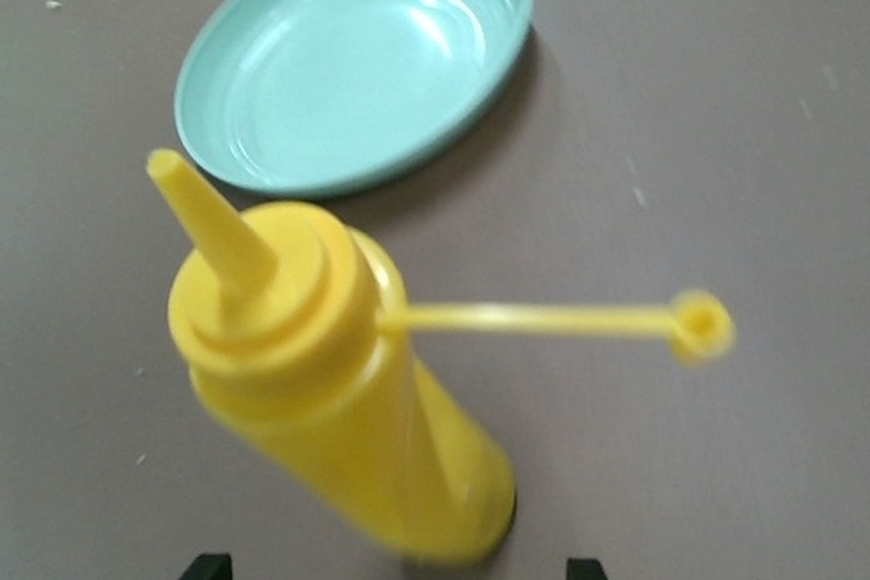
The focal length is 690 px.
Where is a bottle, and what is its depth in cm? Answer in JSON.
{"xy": [280, 298], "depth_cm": 11.4}
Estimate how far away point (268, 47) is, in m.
0.402
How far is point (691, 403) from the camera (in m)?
0.238
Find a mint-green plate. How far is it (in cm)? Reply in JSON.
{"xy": [367, 45], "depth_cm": 37.9}
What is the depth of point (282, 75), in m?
0.388
